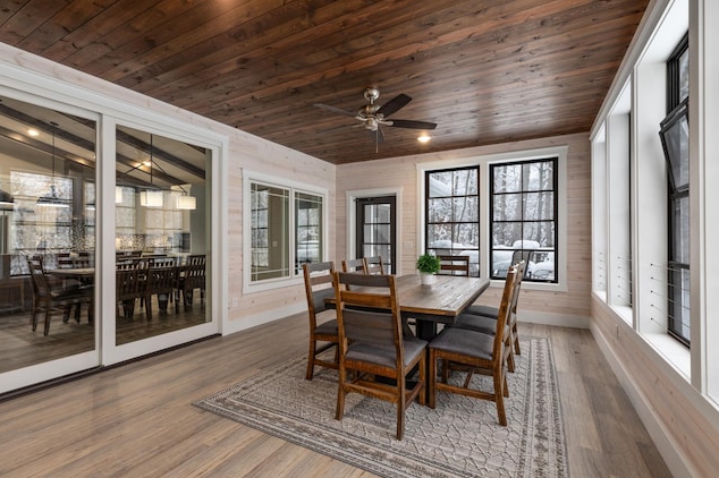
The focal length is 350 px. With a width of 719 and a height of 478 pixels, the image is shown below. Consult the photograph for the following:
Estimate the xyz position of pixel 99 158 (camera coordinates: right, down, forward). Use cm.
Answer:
(-239, -74, 321)

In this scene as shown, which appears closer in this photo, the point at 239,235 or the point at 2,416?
the point at 2,416

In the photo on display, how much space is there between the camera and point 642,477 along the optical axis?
1.79 m

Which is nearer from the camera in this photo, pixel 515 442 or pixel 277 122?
pixel 515 442

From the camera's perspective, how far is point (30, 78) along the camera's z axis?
273cm

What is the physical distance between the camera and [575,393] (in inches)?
107

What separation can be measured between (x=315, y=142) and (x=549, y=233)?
3641mm

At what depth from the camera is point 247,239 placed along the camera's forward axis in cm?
477

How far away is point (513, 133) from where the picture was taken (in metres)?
4.70

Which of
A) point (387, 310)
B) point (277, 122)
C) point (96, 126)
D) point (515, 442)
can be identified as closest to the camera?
point (515, 442)

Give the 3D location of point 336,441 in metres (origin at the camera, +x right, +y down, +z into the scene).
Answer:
(-0.14, 1.22, 2.10)

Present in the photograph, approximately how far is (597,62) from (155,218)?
437cm

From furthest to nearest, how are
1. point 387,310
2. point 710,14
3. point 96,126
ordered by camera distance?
point 96,126 > point 387,310 > point 710,14

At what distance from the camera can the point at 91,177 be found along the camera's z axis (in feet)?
10.4

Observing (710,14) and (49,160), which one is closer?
(710,14)

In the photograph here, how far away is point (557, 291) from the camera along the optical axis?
15.9 feet

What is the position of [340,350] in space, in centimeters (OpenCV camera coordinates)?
(-12, 73, 228)

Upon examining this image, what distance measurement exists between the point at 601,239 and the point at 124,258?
211 inches

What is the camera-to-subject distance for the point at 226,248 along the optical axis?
4392 mm

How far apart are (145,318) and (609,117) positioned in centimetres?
511

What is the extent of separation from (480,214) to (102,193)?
15.6ft

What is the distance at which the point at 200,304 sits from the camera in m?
4.21

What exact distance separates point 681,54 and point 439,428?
2.87m
